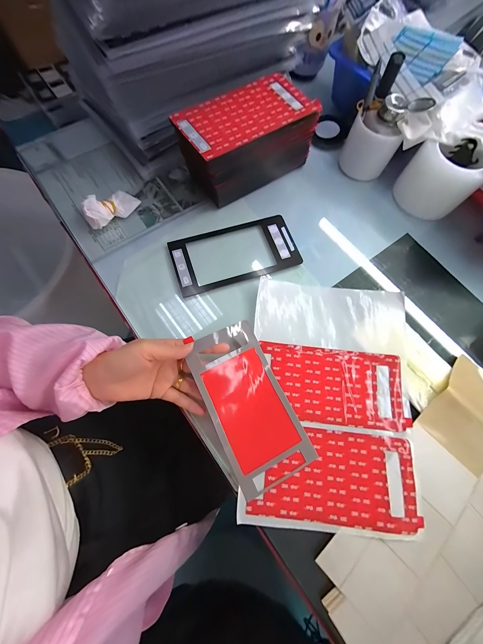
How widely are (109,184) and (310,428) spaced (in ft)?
1.64

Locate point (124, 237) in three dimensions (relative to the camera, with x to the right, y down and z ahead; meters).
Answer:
(-0.193, -0.139, 0.401)

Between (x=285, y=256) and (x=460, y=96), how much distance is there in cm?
36.4

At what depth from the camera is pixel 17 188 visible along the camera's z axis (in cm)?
66.7

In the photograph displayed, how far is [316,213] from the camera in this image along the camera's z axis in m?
0.56

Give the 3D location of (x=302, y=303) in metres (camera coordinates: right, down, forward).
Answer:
(0.092, -0.028, 0.367)

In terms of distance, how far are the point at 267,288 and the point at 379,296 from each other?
166mm

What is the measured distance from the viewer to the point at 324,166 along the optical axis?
1.567 ft

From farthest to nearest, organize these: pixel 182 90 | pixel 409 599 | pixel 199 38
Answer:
1. pixel 182 90
2. pixel 199 38
3. pixel 409 599

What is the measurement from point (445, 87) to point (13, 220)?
3.419 ft

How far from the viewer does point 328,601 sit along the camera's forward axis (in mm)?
257

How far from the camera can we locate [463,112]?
1.240 feet

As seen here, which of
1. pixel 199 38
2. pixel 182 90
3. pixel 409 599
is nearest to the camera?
pixel 409 599

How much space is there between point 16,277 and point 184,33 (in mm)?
836

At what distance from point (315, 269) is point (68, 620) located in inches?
25.56

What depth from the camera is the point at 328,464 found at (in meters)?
0.30

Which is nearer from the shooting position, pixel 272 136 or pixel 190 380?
pixel 190 380

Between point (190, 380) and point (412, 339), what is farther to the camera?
point (412, 339)

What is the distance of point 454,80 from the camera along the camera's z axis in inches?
15.01

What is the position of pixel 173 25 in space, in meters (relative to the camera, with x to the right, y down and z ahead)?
(-0.084, -0.367, 0.301)

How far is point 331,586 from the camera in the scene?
262 millimetres

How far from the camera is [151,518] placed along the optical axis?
1.405 ft

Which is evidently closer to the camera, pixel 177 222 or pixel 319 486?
pixel 319 486
